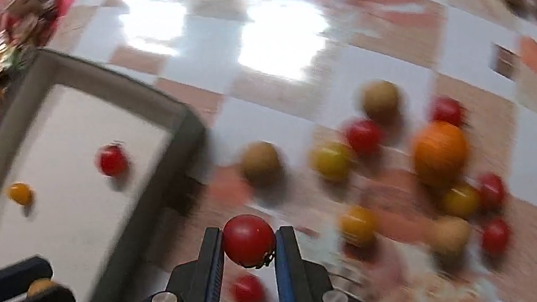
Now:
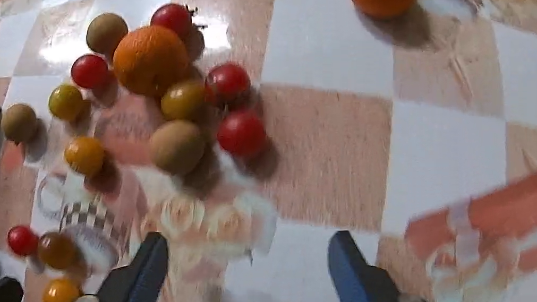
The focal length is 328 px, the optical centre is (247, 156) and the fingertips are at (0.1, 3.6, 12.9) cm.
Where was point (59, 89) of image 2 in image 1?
[333, 149]
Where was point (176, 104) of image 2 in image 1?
[461, 203]
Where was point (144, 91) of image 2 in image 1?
[428, 180]
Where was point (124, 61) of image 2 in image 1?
[436, 159]
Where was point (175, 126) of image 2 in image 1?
[460, 223]
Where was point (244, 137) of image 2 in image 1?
[501, 241]
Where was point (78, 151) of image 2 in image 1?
[363, 223]
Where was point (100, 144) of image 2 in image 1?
[375, 217]
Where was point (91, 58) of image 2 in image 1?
[372, 126]
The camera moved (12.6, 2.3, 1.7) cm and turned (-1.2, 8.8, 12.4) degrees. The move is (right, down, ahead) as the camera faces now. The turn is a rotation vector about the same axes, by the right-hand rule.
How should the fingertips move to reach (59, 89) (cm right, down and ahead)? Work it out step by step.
In image 1: (333, 149)
Lens distortion: too large to triangulate
Estimated depth ≈ 16.3 cm
Right of the camera ≈ -10.8 cm
Down from the camera ≈ -3.8 cm
From the fingertips = (right, down, depth) − fingertips = (-10.8, -3.8, 16.3) − (0.1, 3.6, 12.9) = (-10.9, -7.4, 3.4) cm
Between the fingers? no
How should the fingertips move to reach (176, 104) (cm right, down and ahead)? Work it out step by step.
In image 1: (461, 203)
Lens distortion: too large to triangulate
Estimated depth ≈ 14.6 cm
Right of the camera ≈ -3.3 cm
Down from the camera ≈ -2.4 cm
From the fingertips = (right, down, depth) − fingertips = (-3.3, -2.4, 14.6) − (0.1, 3.6, 12.9) = (-3.4, -6.0, 1.7) cm
Between the fingers? no
